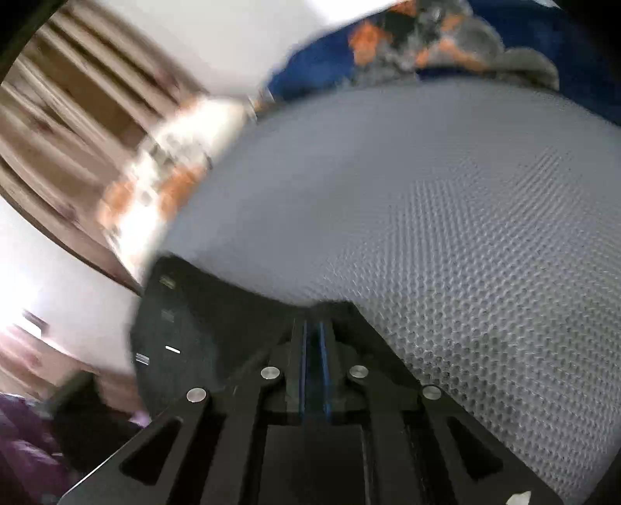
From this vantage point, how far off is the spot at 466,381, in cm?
9 centimetres from the camera.
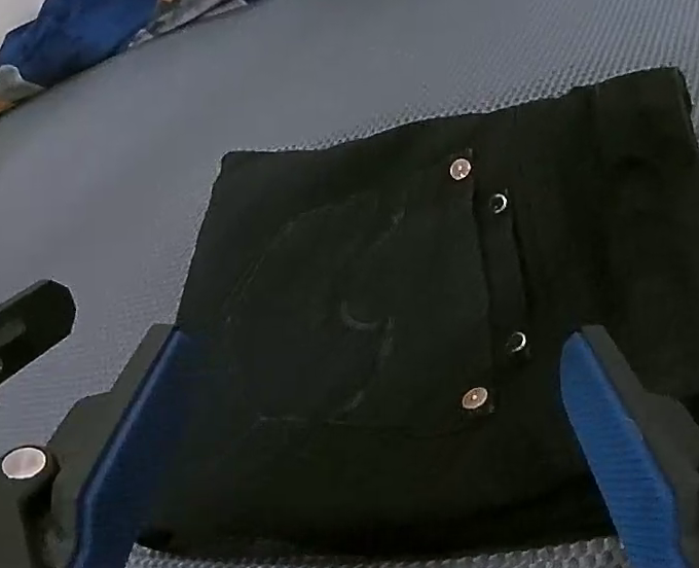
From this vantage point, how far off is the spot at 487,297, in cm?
24 centimetres from the camera.
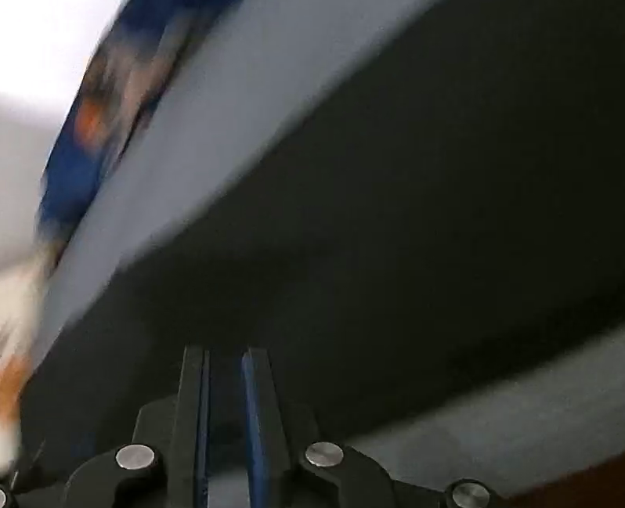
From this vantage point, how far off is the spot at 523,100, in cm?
18 centimetres from the camera.
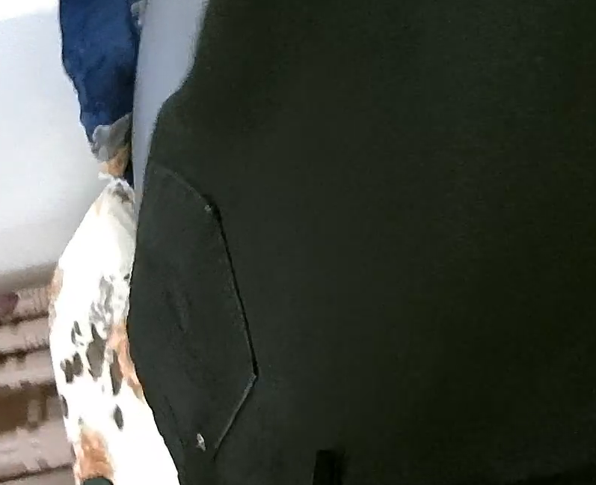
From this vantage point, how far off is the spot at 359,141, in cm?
10 centimetres from the camera.
